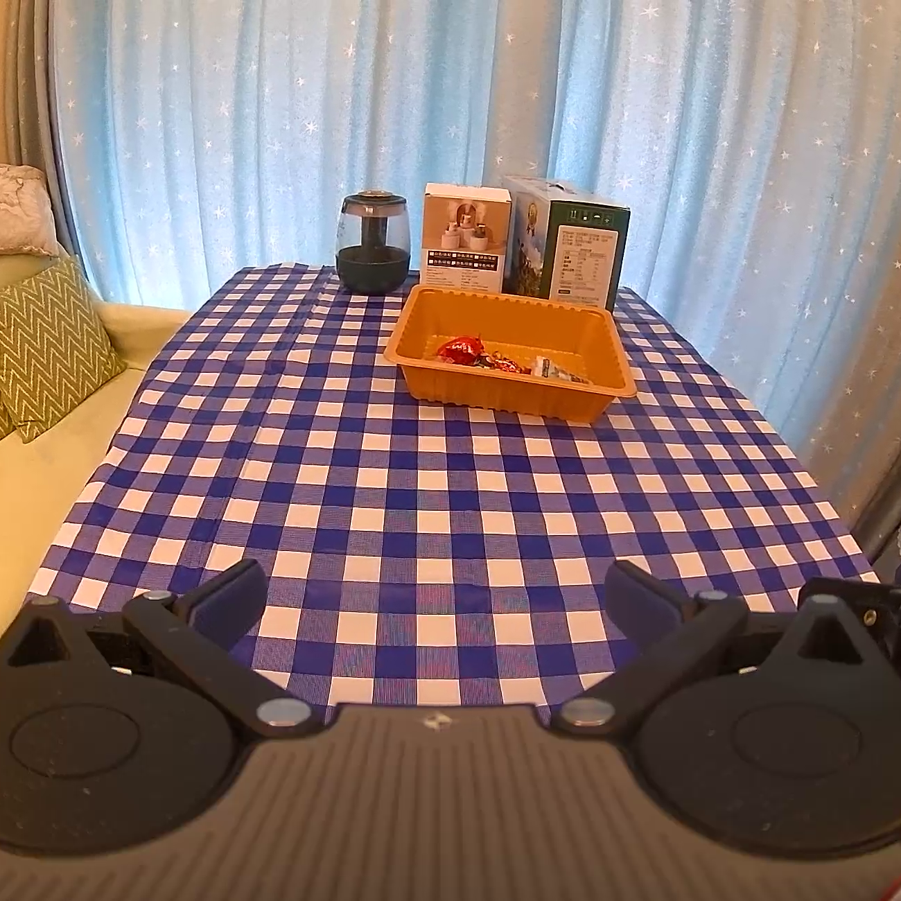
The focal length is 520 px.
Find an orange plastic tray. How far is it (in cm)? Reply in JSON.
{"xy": [579, 339], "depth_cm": 68.3}
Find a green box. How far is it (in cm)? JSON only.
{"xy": [567, 242], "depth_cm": 67.7}
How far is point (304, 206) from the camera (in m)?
1.069
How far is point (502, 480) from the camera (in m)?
0.483
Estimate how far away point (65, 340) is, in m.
1.033
